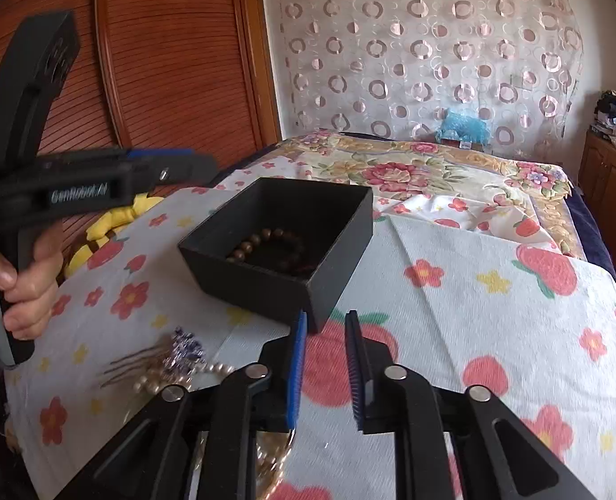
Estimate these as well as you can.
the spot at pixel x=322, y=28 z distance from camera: 1.555 metres
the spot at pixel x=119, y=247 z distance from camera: 0.345 metres
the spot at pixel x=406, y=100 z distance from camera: 1.660 metres
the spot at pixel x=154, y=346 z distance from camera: 0.201 metres
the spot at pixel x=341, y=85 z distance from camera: 1.808 metres
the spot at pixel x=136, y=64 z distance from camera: 0.641 metres
